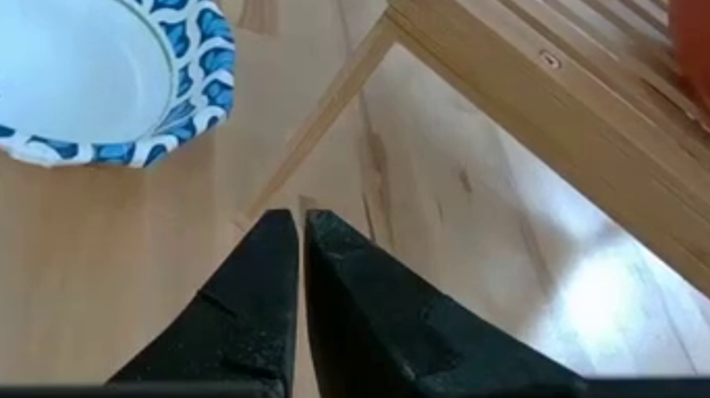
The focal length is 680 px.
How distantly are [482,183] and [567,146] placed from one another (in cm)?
23.4

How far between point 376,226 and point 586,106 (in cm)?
18.3

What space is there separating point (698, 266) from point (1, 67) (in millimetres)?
303

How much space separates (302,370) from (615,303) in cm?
24.5

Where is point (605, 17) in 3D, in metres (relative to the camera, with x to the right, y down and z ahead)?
(0.098, -0.073, 0.280)

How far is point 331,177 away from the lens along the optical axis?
15.67 inches

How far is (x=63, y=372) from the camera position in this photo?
252 millimetres

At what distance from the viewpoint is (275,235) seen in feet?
0.31

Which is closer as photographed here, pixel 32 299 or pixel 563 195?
pixel 32 299

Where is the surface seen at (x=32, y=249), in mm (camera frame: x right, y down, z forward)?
(-136, 22, 272)

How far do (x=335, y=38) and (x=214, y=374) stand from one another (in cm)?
44.2

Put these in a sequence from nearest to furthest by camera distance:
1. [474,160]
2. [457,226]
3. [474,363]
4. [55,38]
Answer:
[474,363] → [55,38] → [457,226] → [474,160]

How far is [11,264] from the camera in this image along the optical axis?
0.26 meters

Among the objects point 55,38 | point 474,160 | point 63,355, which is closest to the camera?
point 63,355

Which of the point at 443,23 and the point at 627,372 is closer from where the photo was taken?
the point at 443,23

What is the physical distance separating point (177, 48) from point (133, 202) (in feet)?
0.29

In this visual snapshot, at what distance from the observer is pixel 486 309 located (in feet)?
1.32

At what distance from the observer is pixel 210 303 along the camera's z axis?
73 millimetres

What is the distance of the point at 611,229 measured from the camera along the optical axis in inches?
20.25

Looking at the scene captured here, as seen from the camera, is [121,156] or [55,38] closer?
[121,156]

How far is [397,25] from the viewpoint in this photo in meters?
0.24

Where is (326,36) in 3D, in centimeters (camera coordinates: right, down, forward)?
(-2.1, -11.6, 47.8)

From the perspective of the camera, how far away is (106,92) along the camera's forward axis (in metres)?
0.33
